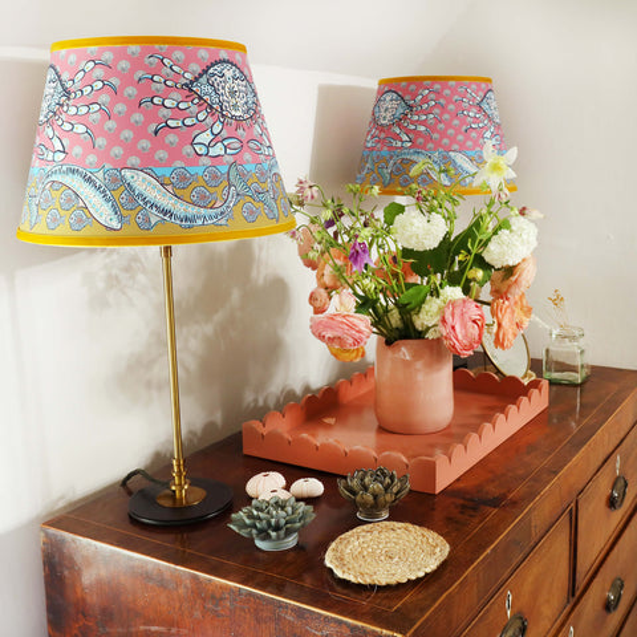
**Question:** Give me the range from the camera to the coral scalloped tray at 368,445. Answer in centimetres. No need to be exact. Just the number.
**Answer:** 167

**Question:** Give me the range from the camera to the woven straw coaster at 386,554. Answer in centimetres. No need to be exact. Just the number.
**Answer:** 137

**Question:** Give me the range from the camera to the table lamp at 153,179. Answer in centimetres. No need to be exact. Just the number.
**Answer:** 129

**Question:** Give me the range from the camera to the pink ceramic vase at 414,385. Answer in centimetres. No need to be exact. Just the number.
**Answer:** 167

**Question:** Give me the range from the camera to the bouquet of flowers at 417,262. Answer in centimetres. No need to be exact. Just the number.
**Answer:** 167

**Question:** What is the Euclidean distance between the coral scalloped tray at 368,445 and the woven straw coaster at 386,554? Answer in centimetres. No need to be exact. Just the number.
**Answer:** 31

